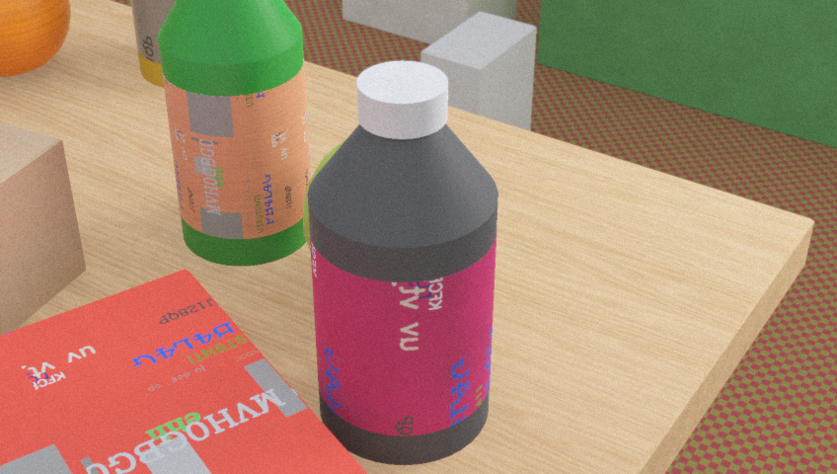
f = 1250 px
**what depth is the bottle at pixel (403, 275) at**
412 mm

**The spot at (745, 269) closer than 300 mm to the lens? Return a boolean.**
false

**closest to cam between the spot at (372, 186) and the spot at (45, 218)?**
the spot at (372, 186)

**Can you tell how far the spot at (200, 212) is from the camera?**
553 mm

